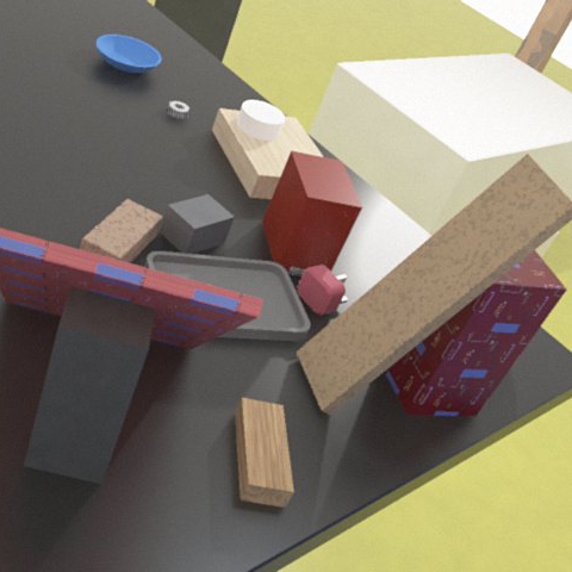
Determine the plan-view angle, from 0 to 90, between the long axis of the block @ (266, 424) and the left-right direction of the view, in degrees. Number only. 84
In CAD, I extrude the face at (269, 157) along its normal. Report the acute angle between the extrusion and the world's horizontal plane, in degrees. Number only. 90
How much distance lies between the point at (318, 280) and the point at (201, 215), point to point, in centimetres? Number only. 13
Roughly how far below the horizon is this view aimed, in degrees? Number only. 34
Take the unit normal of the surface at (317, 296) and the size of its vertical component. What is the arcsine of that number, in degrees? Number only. 0
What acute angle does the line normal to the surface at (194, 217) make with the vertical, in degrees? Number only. 0
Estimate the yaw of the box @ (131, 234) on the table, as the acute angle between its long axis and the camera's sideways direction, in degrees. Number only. 71
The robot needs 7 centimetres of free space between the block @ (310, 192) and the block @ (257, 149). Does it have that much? No
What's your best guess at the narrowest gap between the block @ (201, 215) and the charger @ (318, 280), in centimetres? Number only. 9
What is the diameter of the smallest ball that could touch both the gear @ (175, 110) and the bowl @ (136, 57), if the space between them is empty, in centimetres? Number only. 7
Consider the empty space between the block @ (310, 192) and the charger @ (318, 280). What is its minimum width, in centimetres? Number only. 2
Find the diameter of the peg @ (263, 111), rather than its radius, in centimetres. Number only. 5
